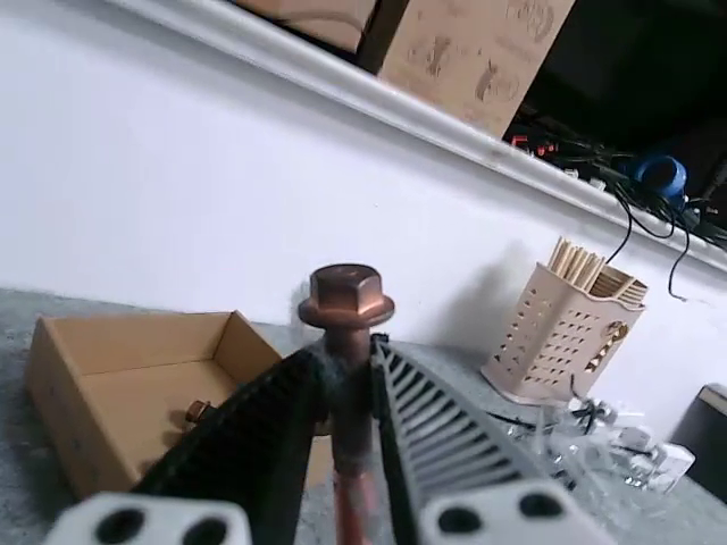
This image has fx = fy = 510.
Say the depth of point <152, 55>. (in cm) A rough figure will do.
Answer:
roughly 39 cm
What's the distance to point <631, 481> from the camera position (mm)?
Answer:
roughly 536 mm
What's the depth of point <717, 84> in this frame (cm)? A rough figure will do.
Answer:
roughly 89 cm
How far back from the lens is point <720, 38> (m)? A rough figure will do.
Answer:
roughly 0.85 m
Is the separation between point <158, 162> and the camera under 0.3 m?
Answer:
no
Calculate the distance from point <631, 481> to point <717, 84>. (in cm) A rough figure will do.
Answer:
roughly 73 cm
